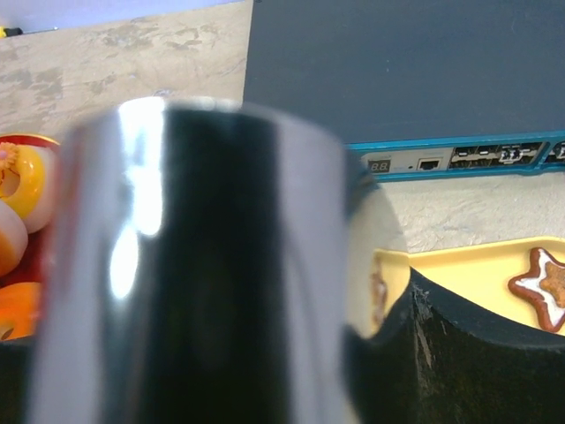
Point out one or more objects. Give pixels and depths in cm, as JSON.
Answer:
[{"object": "star cookie", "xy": [559, 286], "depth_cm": 21.0}]

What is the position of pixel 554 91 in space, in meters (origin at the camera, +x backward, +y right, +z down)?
(-0.255, 0.189, -0.084)

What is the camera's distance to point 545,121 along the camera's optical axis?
9.57 inches

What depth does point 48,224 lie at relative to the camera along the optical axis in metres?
0.290

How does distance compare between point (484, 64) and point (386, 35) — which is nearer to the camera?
point (484, 64)

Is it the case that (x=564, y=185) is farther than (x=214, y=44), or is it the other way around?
(x=214, y=44)

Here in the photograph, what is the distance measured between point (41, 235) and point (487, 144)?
32.8 cm

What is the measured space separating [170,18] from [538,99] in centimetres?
38.6

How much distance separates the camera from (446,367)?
0.253ft

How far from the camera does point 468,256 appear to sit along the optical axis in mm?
238

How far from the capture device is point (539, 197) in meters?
0.261

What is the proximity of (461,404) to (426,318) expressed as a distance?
0.021m

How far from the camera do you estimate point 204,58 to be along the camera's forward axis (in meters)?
0.396

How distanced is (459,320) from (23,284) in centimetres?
26.2

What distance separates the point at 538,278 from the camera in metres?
0.218

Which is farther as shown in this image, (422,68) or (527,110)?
(422,68)

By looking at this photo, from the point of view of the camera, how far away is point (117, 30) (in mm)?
446

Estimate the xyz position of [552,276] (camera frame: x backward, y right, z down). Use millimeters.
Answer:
(-215, 158, 38)
